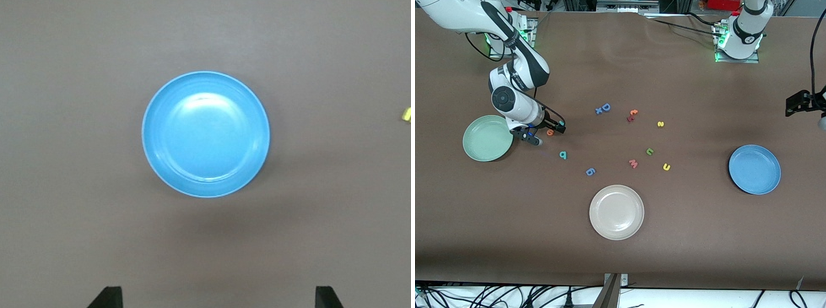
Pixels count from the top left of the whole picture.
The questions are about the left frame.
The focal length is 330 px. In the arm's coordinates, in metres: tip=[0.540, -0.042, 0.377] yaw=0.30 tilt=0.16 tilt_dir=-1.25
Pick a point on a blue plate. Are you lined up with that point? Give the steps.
Blue plate: pixel (206, 132)
Spot straight below the gripper: (233, 151)
Error right in the image ~ -0.042 m
Error up in the image ~ 0.032 m
Image right, in the arm's axes = (cos(yaw), sin(yaw)) = (cos(0.30), sin(0.30)) = (0.955, 0.296)
Image up, in the arm's axes = (-sin(yaw), cos(yaw)) = (-0.296, 0.955)
Move = error right * image right + error up * image up = -0.042 * (0.955, 0.296) + 0.032 * (-0.296, 0.955) = (-0.050, 0.018) m
Target = tip + move = (0.540, -0.042) + (-0.050, 0.018) = (0.490, -0.024) m
Length of the move = sqrt((-0.050)**2 + 0.018**2) = 0.053 m
Lined up (within 0.02 m)? 0.053 >= 0.02, so no
